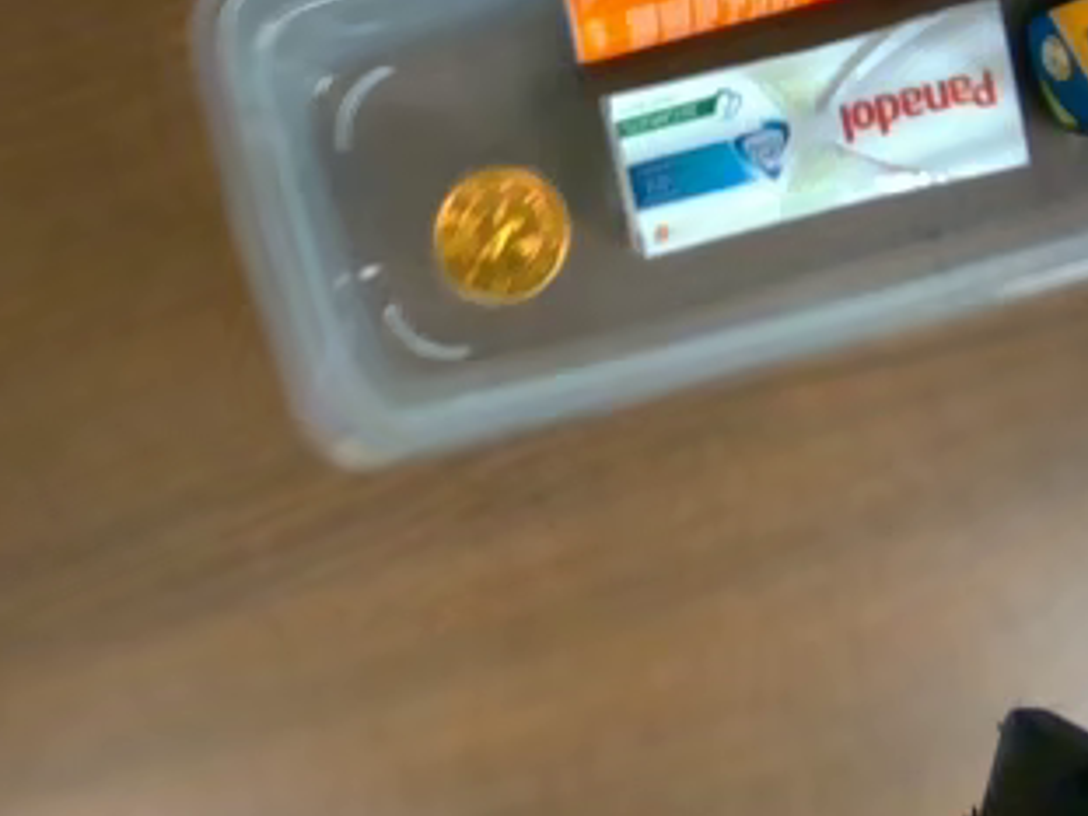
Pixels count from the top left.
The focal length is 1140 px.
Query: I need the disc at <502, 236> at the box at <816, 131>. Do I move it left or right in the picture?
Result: right
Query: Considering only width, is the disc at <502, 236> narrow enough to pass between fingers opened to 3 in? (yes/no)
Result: yes
